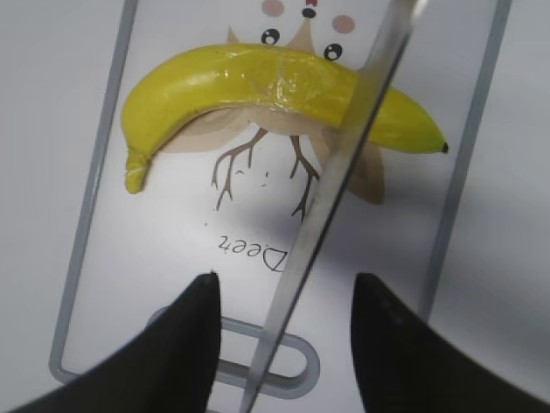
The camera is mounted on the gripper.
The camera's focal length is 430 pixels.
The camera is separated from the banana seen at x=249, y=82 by twenty-two centimetres.
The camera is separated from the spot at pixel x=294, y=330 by twenty-seven centimetres.
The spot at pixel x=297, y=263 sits twenty-six centimetres from the camera.
